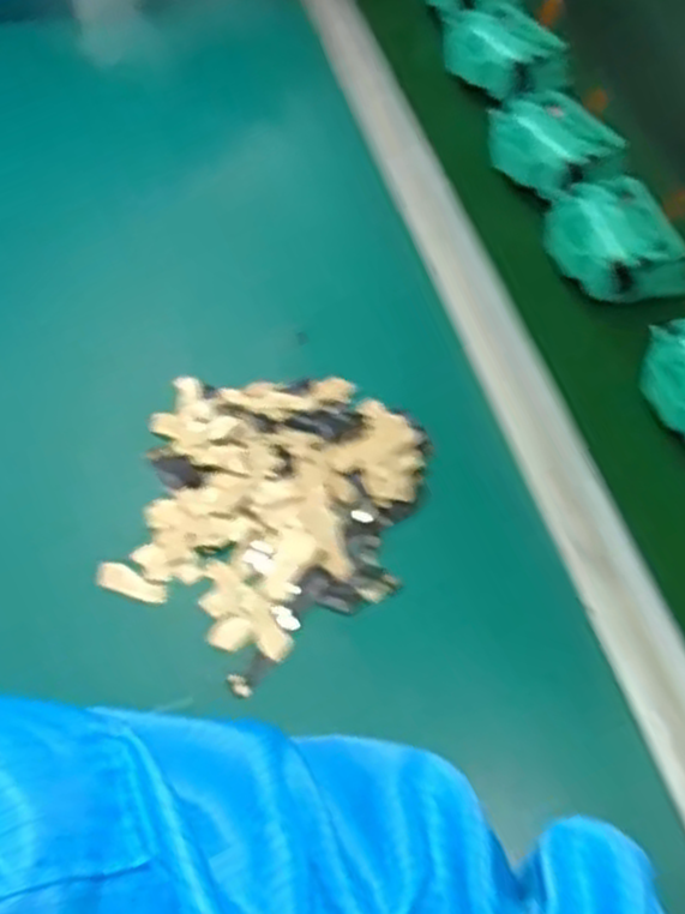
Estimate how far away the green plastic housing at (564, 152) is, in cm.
64.6
